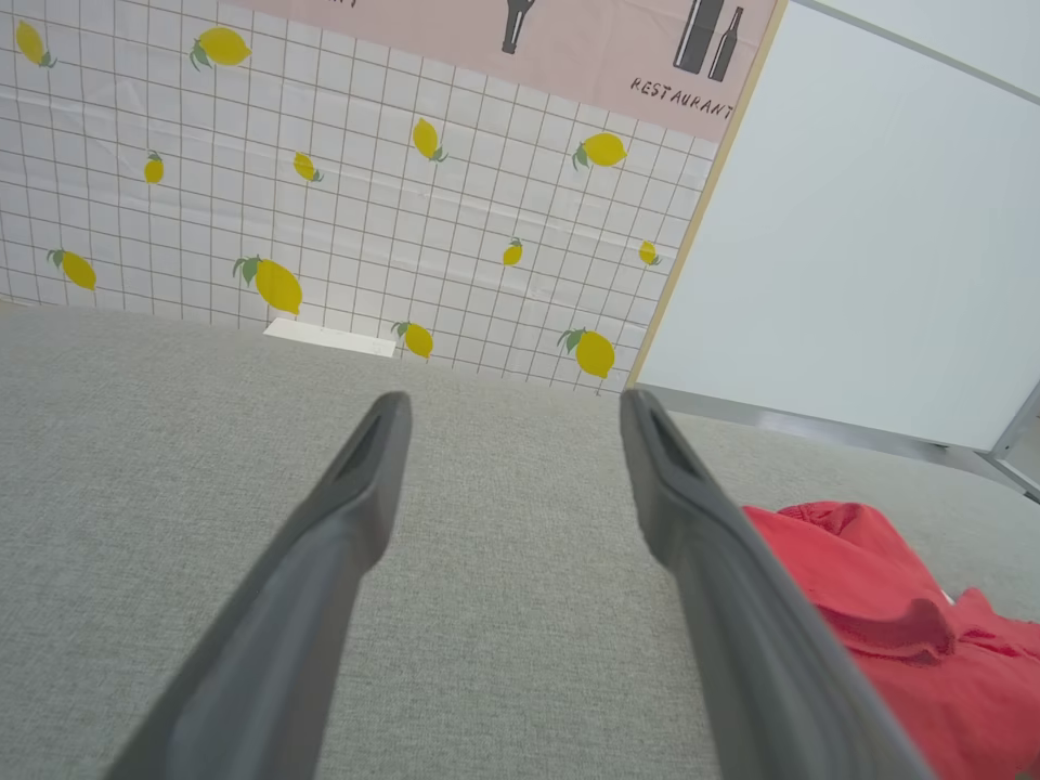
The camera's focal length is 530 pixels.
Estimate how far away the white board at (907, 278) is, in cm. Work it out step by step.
True span ≈ 74.0 cm
Endpoints: (848, 423), (987, 84)
Span in pixels = √((987 - 848)² + (423 - 84)²) = 366 px
Depth = focal length · true span / span in pixels = 530 · 74.0 / 366 = 107.2 cm
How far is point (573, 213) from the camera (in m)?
0.88
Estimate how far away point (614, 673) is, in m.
0.24
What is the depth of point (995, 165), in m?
0.99
